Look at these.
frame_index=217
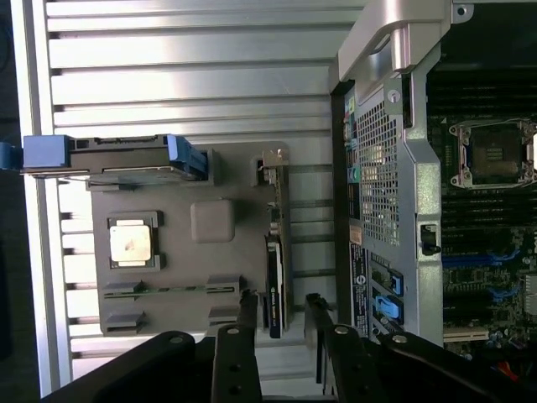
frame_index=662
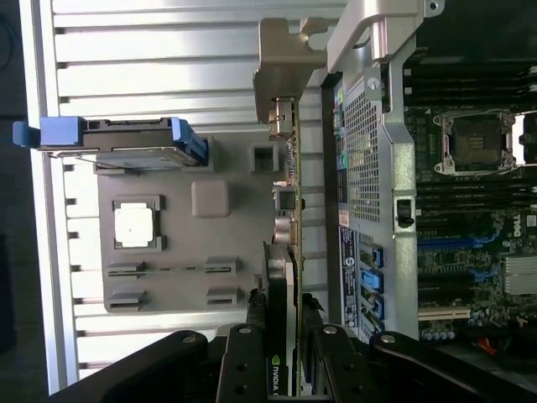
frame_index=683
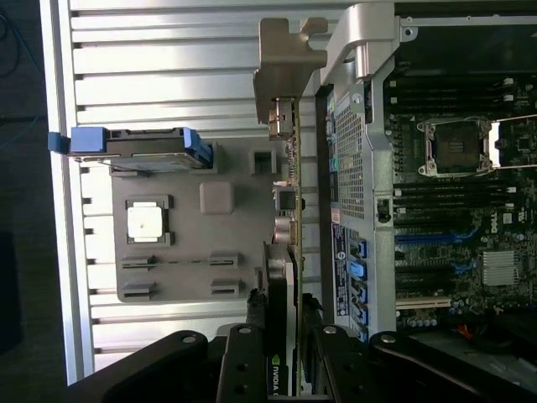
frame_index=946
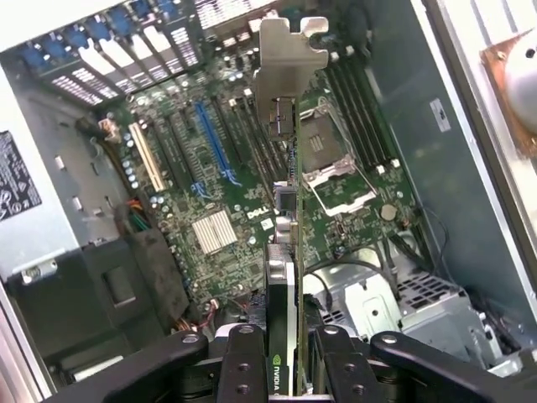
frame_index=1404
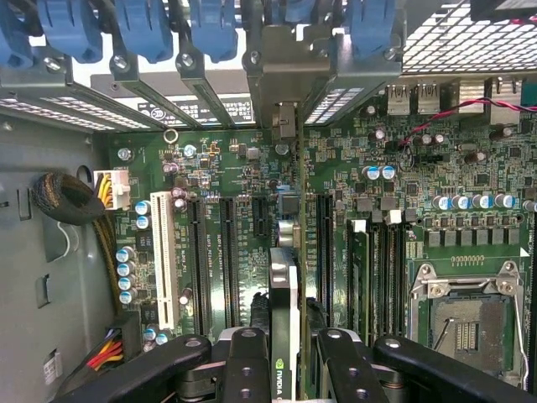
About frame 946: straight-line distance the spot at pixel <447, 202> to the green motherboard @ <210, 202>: 26.7 cm.
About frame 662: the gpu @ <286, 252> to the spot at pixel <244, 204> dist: 24.9 cm.
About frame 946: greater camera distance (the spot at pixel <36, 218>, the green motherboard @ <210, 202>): The green motherboard @ <210, 202>.
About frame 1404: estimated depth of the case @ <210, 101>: 13.4 cm.
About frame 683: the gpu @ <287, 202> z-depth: 15.0 cm.
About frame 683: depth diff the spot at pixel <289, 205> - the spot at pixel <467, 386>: 7.3 cm.
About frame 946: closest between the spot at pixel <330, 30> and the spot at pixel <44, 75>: The spot at pixel <44, 75>.
